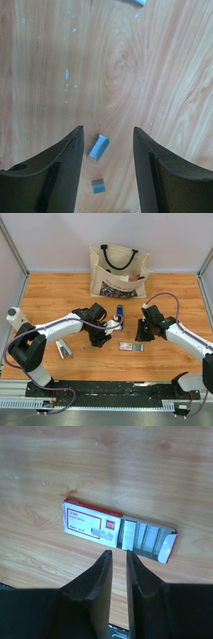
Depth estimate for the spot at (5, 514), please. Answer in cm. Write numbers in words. twenty-eight centimetres
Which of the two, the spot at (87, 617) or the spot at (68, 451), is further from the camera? the spot at (68, 451)
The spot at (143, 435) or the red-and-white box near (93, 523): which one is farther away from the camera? the red-and-white box near (93, 523)
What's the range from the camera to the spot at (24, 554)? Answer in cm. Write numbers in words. thirty centimetres
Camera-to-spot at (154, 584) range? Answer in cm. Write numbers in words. eight centimetres
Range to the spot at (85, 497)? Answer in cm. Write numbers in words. twenty-one centimetres
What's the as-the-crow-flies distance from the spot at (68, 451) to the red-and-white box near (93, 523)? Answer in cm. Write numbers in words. eight centimetres
